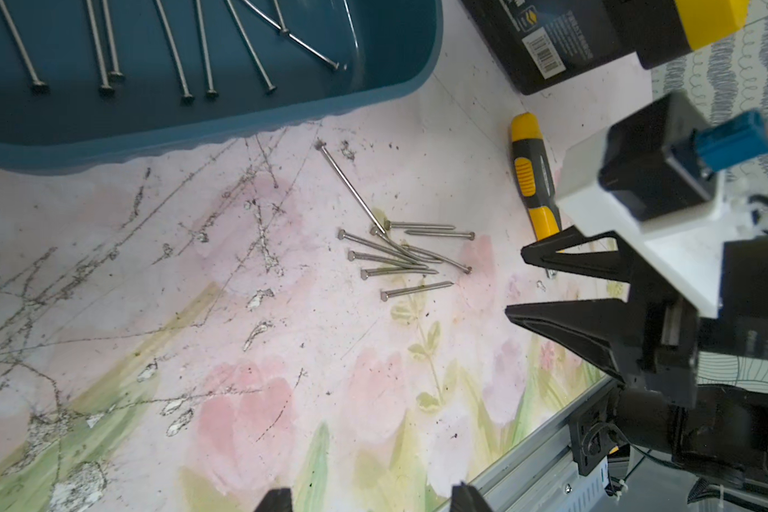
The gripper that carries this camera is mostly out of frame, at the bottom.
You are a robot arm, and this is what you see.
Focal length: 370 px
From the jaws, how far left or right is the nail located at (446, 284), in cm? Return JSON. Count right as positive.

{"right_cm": 6.2}

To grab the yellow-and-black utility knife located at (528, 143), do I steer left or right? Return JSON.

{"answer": "right"}

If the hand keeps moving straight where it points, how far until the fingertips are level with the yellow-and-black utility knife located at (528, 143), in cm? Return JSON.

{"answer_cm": 30.1}

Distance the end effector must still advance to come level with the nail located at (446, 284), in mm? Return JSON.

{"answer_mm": 216}

